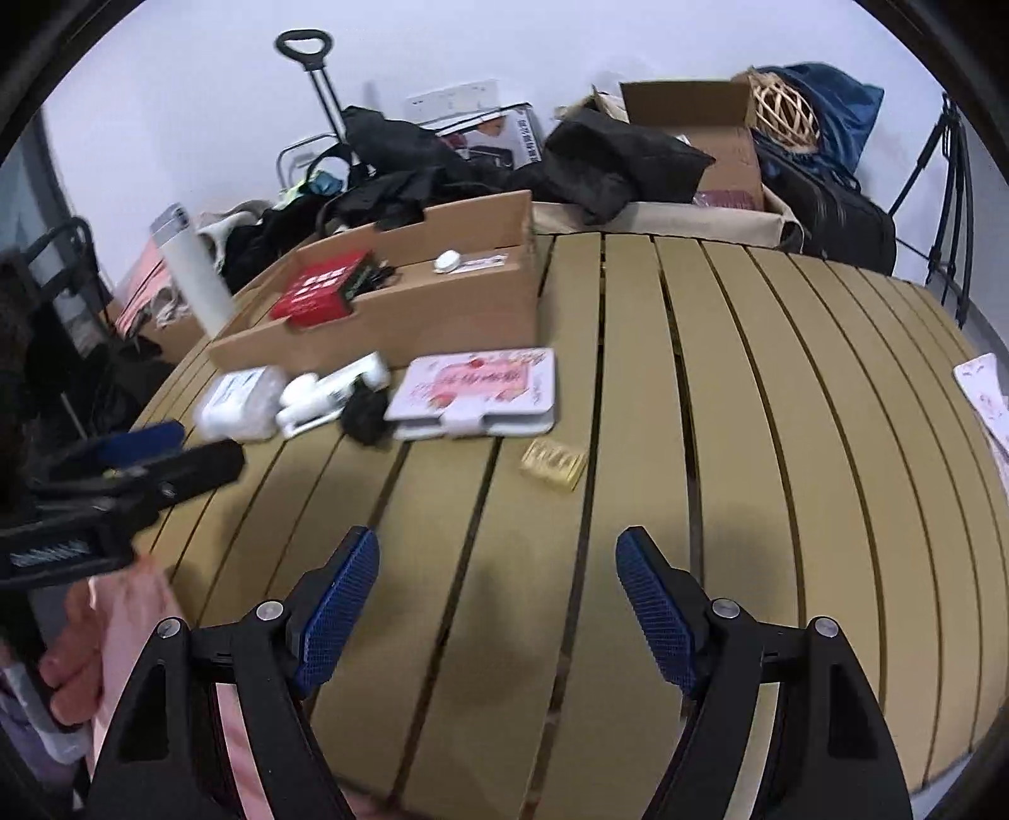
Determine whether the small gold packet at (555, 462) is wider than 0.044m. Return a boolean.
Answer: False
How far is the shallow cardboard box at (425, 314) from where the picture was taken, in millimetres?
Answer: 256
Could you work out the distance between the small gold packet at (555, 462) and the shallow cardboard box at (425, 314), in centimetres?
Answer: 13.5
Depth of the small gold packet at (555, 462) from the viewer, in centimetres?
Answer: 20.5
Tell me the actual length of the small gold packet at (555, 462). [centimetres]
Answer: 3.3
